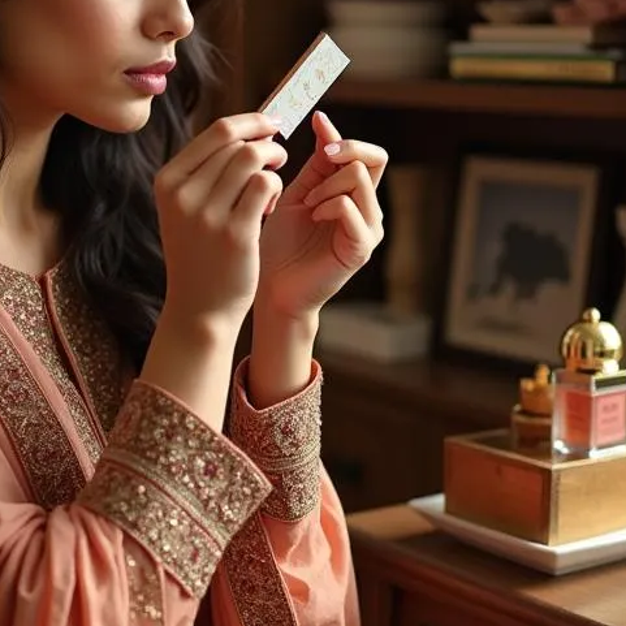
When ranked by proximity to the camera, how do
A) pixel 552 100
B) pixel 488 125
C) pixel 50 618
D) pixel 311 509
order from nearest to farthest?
1. pixel 50 618
2. pixel 311 509
3. pixel 552 100
4. pixel 488 125

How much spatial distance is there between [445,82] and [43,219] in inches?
40.1

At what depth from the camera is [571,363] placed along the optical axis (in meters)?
1.49

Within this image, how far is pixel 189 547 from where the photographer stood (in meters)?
1.13

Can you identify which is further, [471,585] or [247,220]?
[471,585]

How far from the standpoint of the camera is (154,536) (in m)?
1.12

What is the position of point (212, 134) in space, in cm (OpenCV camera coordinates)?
(-8, -13, 119)

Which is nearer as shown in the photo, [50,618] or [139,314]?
[50,618]

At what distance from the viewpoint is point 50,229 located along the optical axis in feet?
4.71

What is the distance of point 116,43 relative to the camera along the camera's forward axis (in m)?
1.24

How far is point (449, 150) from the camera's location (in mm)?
2679

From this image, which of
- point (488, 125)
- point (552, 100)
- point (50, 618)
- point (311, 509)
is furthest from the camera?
point (488, 125)

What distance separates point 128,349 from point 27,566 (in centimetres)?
39

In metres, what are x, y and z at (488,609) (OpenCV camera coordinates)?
(0.16, 0.27, 1.44)

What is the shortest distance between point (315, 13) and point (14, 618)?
1.70m

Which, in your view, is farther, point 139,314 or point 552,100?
point 552,100

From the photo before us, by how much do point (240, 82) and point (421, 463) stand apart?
0.66 meters

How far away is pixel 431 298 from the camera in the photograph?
8.79ft

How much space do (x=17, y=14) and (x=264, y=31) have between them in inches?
50.7

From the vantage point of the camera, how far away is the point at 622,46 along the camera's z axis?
7.10 feet

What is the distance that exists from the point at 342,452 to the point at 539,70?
0.68 metres

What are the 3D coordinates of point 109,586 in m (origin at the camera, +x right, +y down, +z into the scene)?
(-0.14, 0.19, 1.09)

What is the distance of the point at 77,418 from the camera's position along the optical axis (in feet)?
4.32
